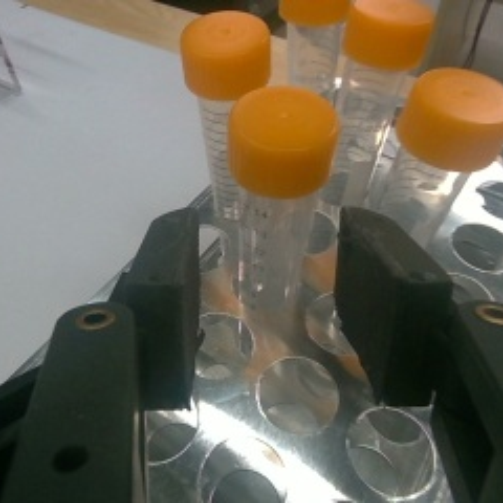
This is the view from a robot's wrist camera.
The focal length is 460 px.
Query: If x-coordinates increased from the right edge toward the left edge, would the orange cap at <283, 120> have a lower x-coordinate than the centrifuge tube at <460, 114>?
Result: no
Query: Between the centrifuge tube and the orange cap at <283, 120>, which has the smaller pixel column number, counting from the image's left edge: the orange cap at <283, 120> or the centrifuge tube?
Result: the orange cap
